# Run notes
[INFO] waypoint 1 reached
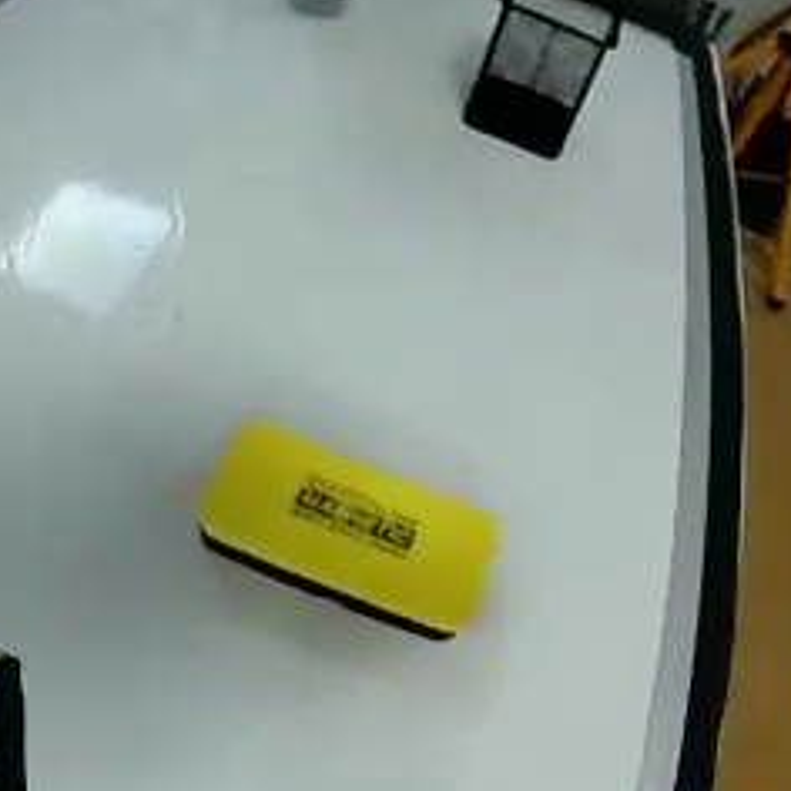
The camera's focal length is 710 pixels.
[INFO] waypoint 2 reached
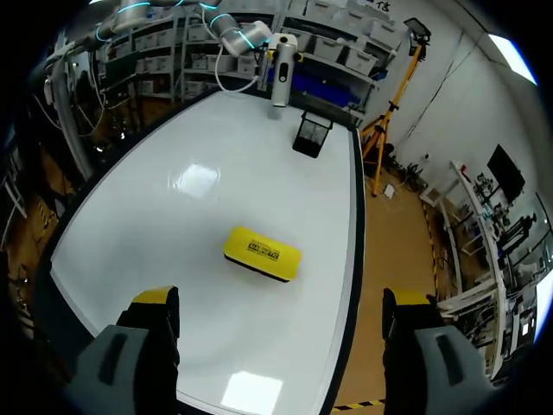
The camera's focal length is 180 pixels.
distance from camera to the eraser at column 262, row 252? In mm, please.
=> 257 mm.
